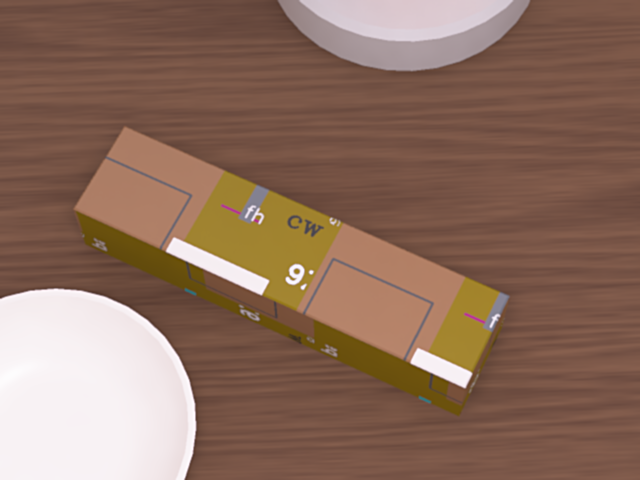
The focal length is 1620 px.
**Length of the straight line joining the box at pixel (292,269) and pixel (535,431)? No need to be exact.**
The real-world distance between the box at pixel (292,269) and pixel (535,431) is approximately 5 inches.

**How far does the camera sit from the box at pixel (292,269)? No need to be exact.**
The distance between the lens and the box at pixel (292,269) is 28 inches.

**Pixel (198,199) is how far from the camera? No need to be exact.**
In this image, the depth of pixel (198,199) is roughly 28 inches.

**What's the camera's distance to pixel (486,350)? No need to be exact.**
Along the camera's viewing axis, pixel (486,350) is 28 inches out.

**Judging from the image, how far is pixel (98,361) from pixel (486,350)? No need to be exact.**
From pixel (98,361) to pixel (486,350) it is 7 inches.

